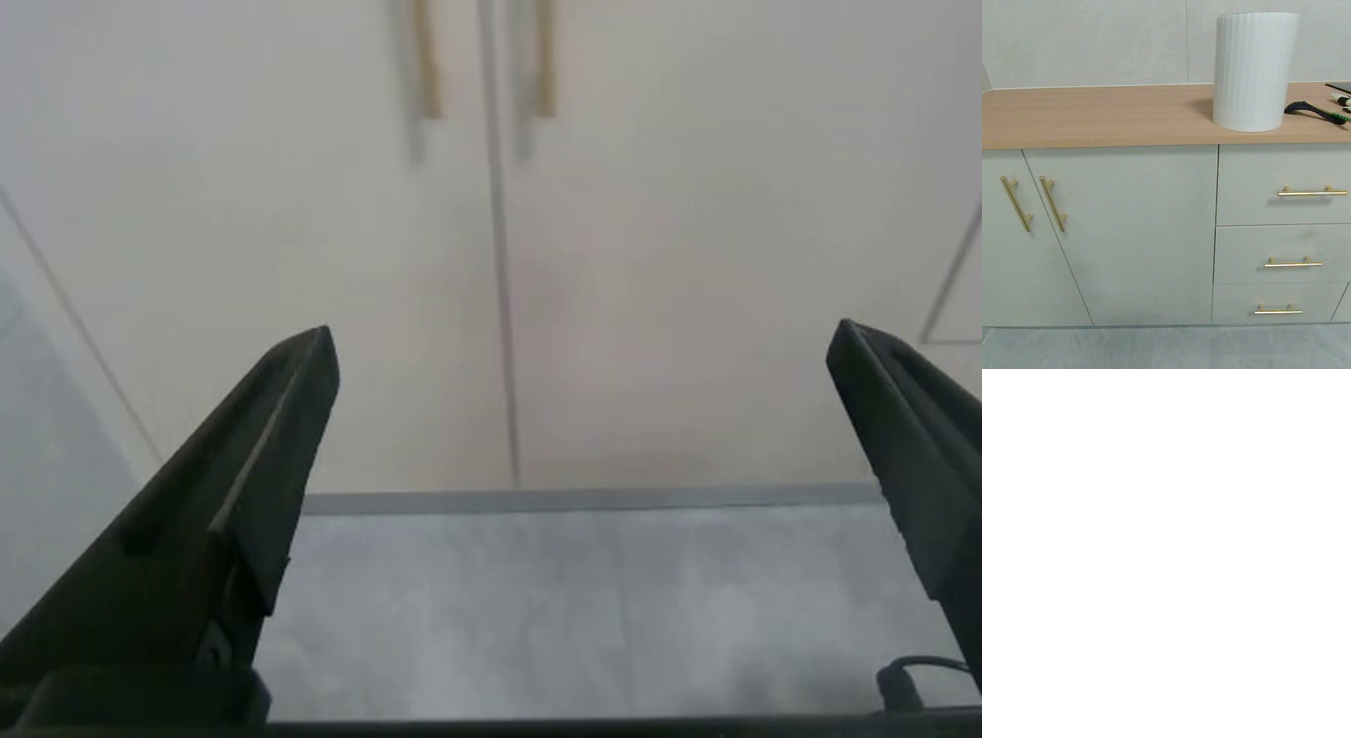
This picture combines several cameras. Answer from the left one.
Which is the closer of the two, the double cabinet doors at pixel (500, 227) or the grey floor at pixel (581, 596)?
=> the double cabinet doors
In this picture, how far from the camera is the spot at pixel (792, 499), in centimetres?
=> about 79 centimetres
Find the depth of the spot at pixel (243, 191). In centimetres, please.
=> about 51 centimetres
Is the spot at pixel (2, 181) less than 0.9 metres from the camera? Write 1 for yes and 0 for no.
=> 1
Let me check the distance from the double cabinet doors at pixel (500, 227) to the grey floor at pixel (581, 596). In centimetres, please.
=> about 45 centimetres
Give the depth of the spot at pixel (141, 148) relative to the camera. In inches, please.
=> about 20 inches
